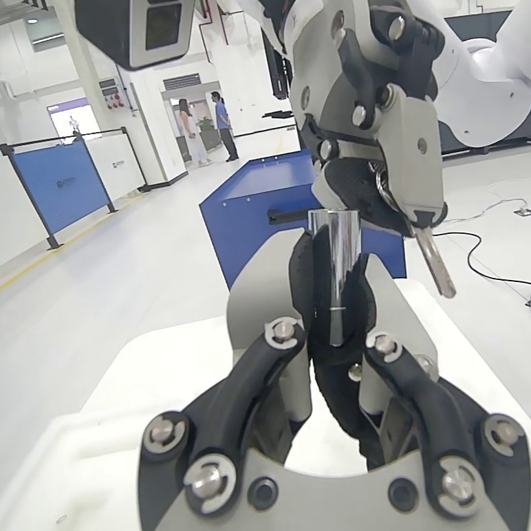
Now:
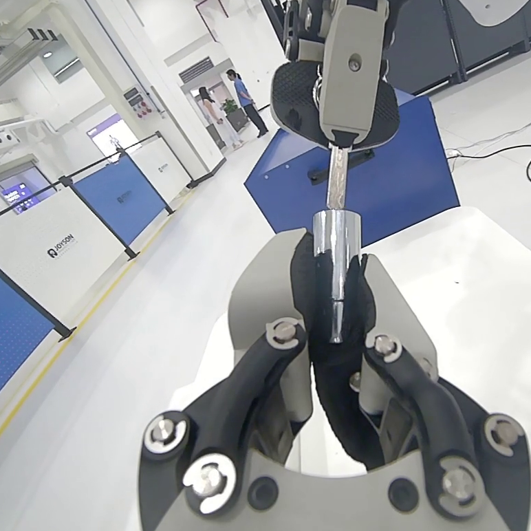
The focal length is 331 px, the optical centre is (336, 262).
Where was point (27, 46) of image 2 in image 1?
[13, 6]
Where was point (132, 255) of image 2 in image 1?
[54, 245]
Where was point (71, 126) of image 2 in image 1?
[33, 97]
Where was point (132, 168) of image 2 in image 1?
[84, 156]
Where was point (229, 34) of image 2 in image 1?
[224, 60]
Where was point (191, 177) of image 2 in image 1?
[146, 181]
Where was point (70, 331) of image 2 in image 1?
out of view
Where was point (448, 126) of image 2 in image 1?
hidden
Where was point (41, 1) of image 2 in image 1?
out of view
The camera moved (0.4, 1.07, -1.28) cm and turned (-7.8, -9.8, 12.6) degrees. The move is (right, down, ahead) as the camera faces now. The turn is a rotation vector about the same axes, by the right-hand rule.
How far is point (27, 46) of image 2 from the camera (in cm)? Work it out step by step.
Match in image 1: (13, 6)
Lens distortion: too large to triangulate
Depth by eye ~ 436.4 cm
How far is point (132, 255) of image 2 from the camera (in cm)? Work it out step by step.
Match in image 1: (54, 245)
Lens distortion: too large to triangulate
Depth by eye ~ 412.9 cm
